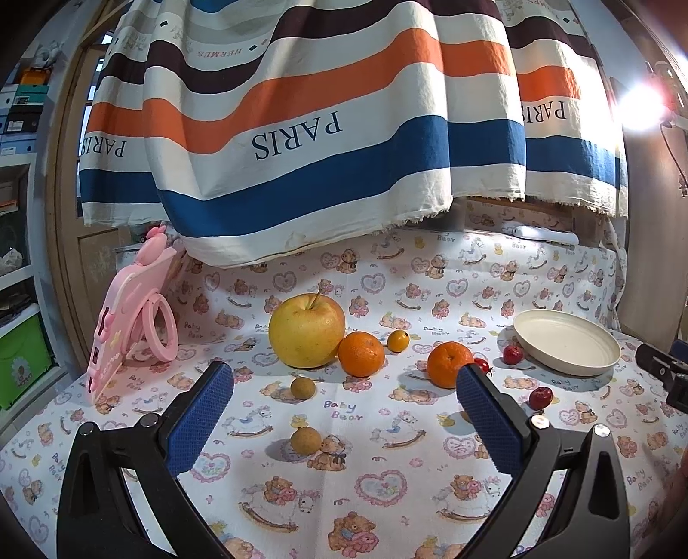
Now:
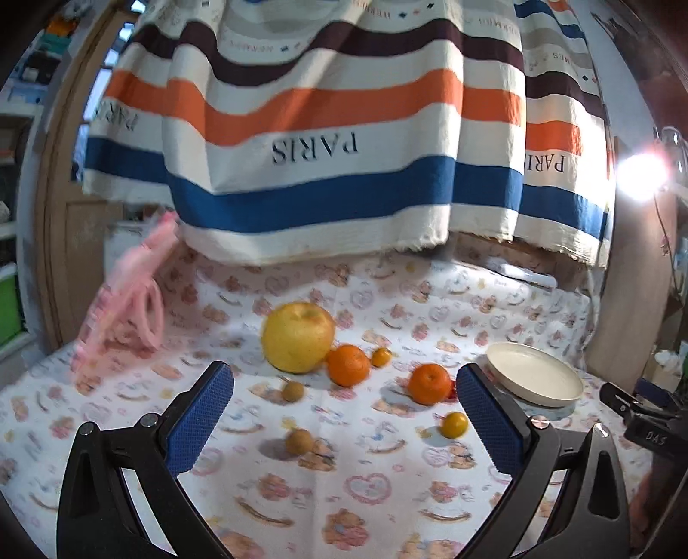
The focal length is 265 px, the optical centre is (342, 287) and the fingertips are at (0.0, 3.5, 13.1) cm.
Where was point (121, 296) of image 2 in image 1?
[125, 314]
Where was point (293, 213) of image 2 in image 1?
[284, 205]
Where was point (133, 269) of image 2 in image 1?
[127, 286]
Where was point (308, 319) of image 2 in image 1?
[312, 311]
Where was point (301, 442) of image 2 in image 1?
[306, 442]
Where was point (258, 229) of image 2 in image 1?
[252, 228]
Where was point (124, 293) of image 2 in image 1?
[128, 311]
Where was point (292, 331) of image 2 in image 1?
[295, 325]
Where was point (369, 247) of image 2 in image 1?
[370, 227]
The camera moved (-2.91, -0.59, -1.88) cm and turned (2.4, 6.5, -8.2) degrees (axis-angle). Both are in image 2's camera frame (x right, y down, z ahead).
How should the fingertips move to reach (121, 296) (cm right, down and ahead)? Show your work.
Same point in image 1: (125, 314)
Lens distortion: too large to triangulate
Depth ≈ 20.6 cm
Right of the camera ≈ -23.3 cm
Down from the camera ≈ 1.0 cm
Offset = (right, down, depth) - fingertips = (-23.3, 1.0, 20.6) - (0.0, 3.5, 13.1) = (-23.3, -2.5, 7.5) cm
Would the fingertips close on that exact spot? no
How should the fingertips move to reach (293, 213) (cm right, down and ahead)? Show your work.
Same point in image 1: (284, 205)
Lens distortion: small
Corrected for the turn = (284, 205) rotated by (-2.4, -6.5, 8.2) degrees = (265, 205)
Disparity in x = 265 - 293 = -28 px
Pixels from centre = 265 - 342 = -77 px
Depth = (focal length × move right - pixels from centre × move ahead) / disparity = (265 × (-2.91) - (-77) × (-1.88)) / (-28) = (-771.15 - 144.76) / (-28) = -915.91 / (-28) = 32.7 cm
Right of the camera ≈ -6.4 cm
Down from the camera ≈ -9.5 cm
Offset = (right, down, depth) - fingertips = (-6.4, -9.5, 32.7) - (0.0, 3.5, 13.1) = (-6.4, -13.0, 19.6) cm
Would the fingertips close on that exact spot? no
